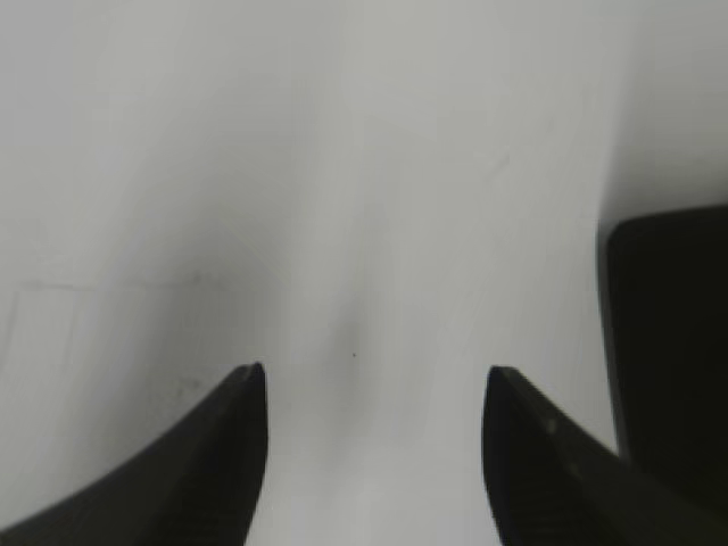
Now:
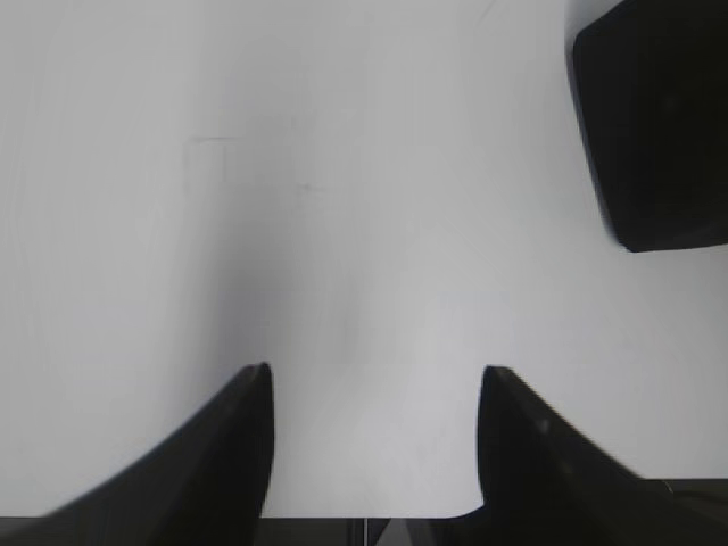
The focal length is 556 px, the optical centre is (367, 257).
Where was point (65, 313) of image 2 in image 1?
out of view
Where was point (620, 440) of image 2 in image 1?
out of view
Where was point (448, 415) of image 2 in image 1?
out of view
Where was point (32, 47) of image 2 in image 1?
out of view
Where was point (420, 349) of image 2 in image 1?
out of view
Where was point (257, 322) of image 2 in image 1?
out of view
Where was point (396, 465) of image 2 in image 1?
out of view
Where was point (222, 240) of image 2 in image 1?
out of view
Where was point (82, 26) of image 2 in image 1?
out of view
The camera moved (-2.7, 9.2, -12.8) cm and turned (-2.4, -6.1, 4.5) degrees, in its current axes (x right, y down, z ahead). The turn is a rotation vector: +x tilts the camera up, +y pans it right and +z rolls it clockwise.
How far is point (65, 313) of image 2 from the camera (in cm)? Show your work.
Match in image 1: out of view, so can't triangulate
Estimated depth: about 37.1 cm
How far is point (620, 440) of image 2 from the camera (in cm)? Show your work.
Match in image 1: out of view, so can't triangulate
Estimated depth: about 35.6 cm
